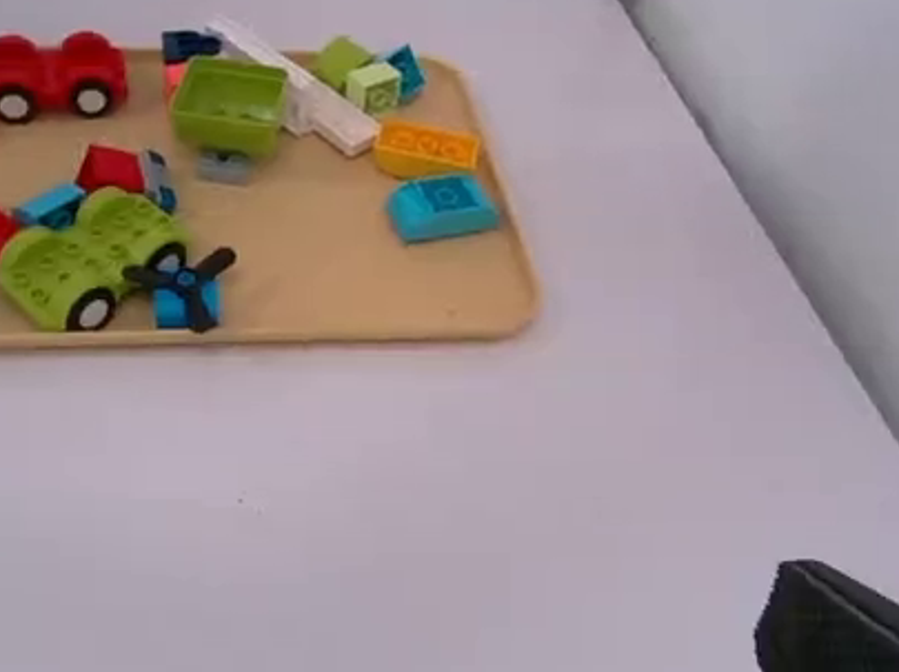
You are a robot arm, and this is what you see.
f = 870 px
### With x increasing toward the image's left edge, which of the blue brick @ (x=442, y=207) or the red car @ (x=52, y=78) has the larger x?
the red car

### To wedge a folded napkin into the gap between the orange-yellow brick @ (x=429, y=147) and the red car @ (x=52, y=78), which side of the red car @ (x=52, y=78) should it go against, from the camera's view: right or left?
right

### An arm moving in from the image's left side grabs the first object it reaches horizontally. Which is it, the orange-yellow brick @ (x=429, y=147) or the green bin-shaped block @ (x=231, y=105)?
the green bin-shaped block

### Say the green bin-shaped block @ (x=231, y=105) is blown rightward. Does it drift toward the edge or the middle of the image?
the middle

